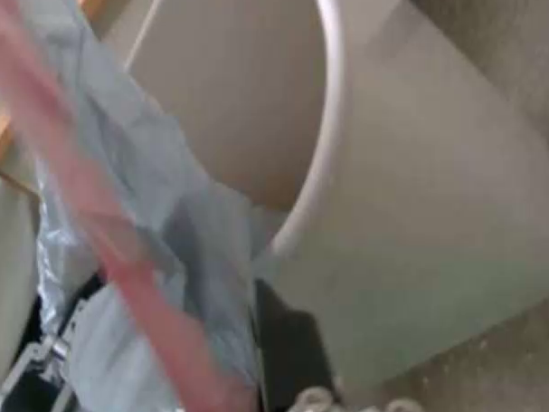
Can you tell how far the spot at (479, 378) is from the camera?
1. 0.500 m 2. 0.931 m
1
How far away from the viewer does the spot at (534, 102) sit?
1. 1.801 m 2. 0.560 m 3. 1.004 m
2
Can you tell if the spot at (540, 59) is more than 1 m away from the camera?
1. No 2. Yes
1
